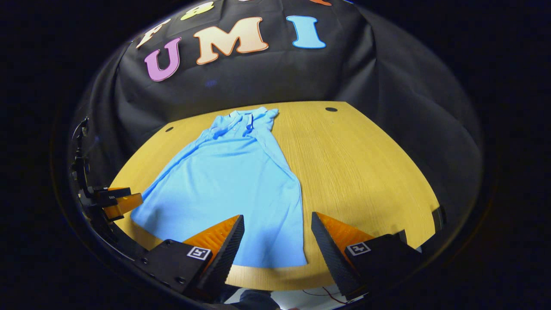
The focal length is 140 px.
Tell me how far into the scene pixel column 282, row 234 sits, measured from the camera. No need to be exact. Reply in plain English. Pixel column 282, row 234 is at a depth of 18 centimetres.
How far into the scene is pixel column 284, row 120, counting from the camera? No need to be exact. Reply in plain English. The distance from the camera to pixel column 284, row 120 is 47 centimetres.
Check if pixel column 168, row 132 is closer to camera than pixel column 285, row 178. No
What depth would a depth sensor at the camera report for pixel column 244, row 134? No need to be exact. Reply in plain English. From the viewpoint of this photo, pixel column 244, row 134 is 40 centimetres away.
Pixel column 324, row 137 or pixel column 258, row 251: which one is nearer the camera? Reply in plain English. Measured from the camera, the closer of pixel column 324, row 137 and pixel column 258, row 251 is pixel column 258, row 251.
What's the distance between pixel column 284, row 120 and pixel column 285, row 178? No need to be exact. Reply in plain English. Pixel column 284, row 120 and pixel column 285, row 178 are 28 centimetres apart.
Based on this photo, what's the distance between pixel column 258, row 251 and pixel column 168, row 132? No need to be exact. Reply in plain English. Taking depth into account, pixel column 258, row 251 and pixel column 168, row 132 are 73 centimetres apart.
Straight-line distance, pixel column 324, row 137 to pixel column 282, row 234? No need to be exact. Reply in plain English. The actual distance between pixel column 324, row 137 and pixel column 282, row 234 is close to 30 centimetres.
